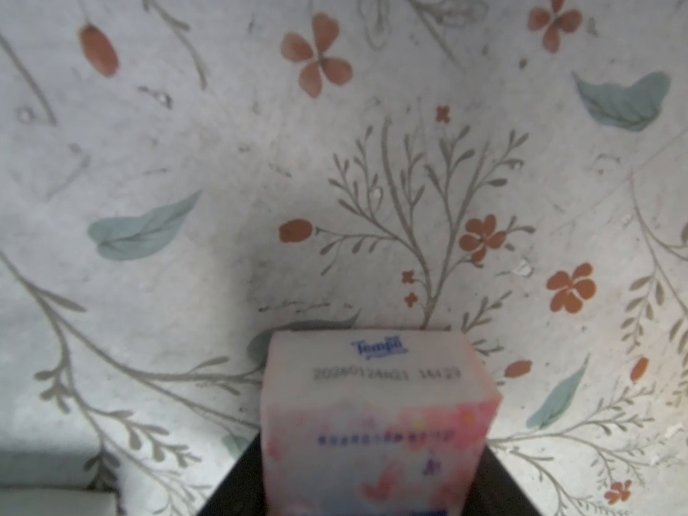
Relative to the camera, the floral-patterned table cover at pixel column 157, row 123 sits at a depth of 7 cm.
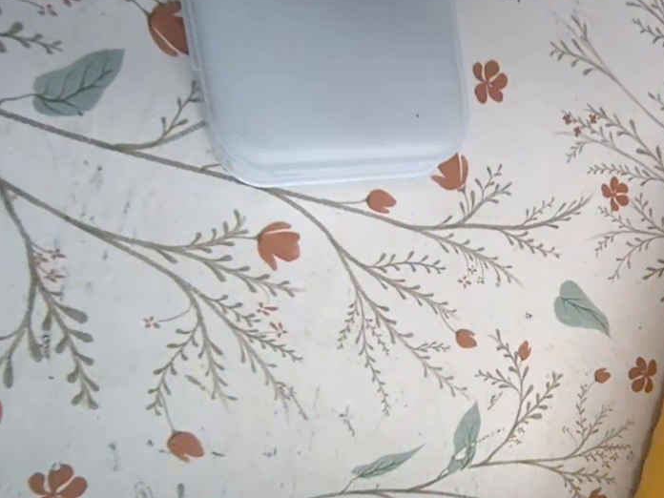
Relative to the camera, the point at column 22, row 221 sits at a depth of 24 cm.
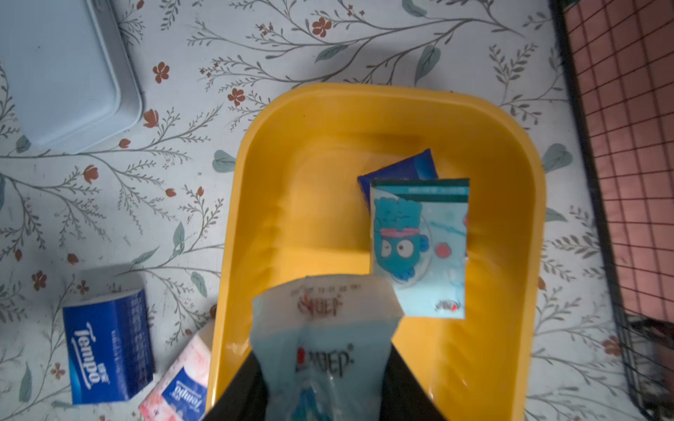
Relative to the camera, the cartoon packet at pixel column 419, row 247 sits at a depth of 13 cm.
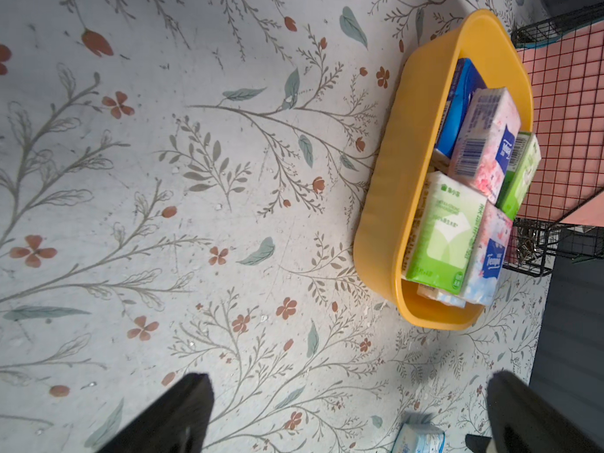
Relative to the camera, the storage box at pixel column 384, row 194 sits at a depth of 23 cm.
